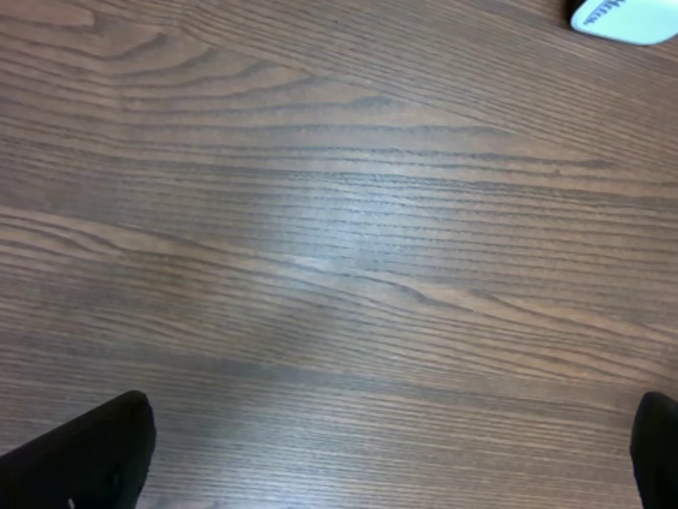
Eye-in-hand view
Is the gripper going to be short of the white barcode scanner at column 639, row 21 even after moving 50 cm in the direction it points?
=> No
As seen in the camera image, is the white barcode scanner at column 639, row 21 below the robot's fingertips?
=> No.
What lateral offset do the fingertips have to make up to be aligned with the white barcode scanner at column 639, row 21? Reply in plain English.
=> I need to move sideways to line up with the white barcode scanner at column 639, row 21, and the move is 18.4 cm to the right.
